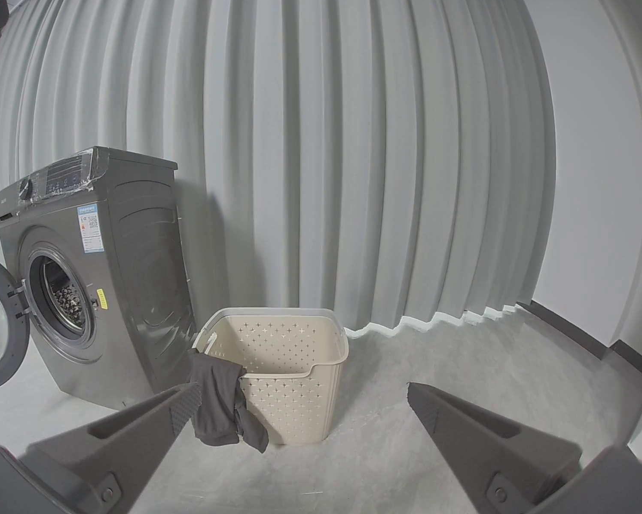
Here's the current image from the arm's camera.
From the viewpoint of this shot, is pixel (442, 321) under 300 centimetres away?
yes
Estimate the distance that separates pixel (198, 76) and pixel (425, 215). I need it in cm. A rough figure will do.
around 125 centimetres
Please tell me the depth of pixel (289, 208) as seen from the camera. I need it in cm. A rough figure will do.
around 95 centimetres
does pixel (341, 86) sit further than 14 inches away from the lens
yes
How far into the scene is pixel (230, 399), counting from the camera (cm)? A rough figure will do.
around 42 centimetres
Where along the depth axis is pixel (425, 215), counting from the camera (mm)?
around 1062 millimetres
